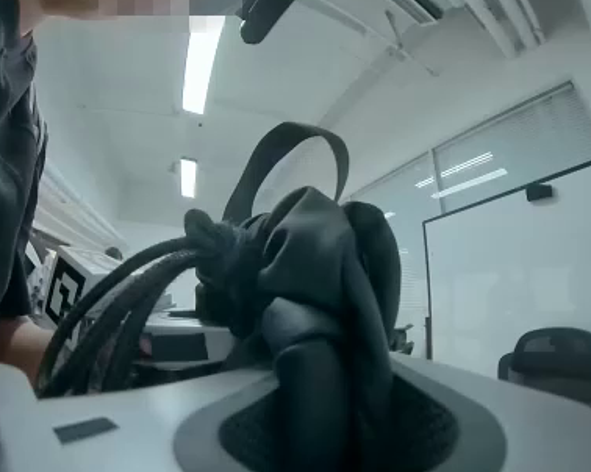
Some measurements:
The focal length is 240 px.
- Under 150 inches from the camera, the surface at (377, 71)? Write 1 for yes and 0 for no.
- 1
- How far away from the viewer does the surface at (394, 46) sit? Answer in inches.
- approximately 54.8 inches
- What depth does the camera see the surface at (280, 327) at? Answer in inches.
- approximately 3.3 inches
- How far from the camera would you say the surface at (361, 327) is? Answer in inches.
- approximately 3.1 inches
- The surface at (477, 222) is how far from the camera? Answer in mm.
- approximately 934 millimetres
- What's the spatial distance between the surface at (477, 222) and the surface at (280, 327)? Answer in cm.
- approximately 123.0 centimetres
